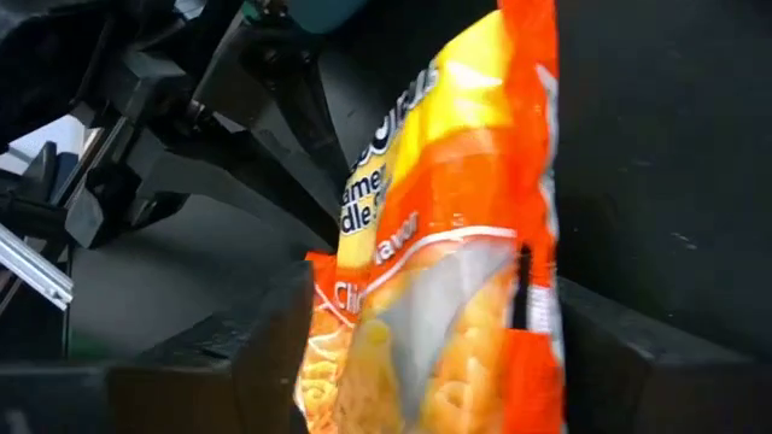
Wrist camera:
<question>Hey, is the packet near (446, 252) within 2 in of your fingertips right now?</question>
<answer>Yes</answer>
